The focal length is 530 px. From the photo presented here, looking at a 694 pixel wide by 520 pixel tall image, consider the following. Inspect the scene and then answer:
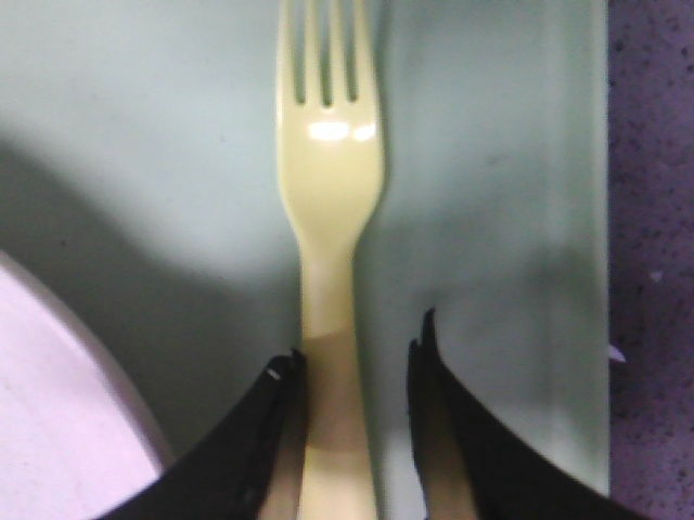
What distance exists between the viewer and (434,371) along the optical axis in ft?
0.331

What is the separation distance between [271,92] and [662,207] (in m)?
0.100

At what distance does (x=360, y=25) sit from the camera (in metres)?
0.122

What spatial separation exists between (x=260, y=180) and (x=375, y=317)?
0.145ft

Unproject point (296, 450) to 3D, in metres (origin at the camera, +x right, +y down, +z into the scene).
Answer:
(-0.009, 0.039, 0.102)

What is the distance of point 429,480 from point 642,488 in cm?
8.1

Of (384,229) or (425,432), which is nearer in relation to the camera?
(425,432)

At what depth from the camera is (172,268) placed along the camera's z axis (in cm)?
13.2

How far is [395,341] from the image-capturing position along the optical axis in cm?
13.4

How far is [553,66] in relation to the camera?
125 millimetres

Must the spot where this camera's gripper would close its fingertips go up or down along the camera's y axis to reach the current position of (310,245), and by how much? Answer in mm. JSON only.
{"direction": "up", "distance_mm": 32}

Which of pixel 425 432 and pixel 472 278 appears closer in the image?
pixel 425 432

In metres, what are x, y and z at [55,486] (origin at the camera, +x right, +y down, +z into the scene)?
(-0.071, 0.059, 0.134)

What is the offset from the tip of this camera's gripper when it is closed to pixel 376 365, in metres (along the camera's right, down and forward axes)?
(0.005, -0.002, 0.019)

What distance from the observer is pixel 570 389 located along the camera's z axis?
0.134m

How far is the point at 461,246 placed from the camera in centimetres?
13.2

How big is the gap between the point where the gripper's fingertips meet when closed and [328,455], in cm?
2.2

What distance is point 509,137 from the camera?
0.420 feet

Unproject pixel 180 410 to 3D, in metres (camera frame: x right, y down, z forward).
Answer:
(-0.041, 0.041, 0.136)

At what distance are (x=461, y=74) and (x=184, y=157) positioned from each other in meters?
0.068

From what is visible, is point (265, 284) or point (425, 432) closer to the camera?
point (425, 432)

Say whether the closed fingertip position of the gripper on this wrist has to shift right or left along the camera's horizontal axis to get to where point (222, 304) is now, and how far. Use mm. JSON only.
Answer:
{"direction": "left", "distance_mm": 33}

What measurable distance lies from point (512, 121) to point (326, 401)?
8.0cm

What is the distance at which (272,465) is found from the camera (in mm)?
81
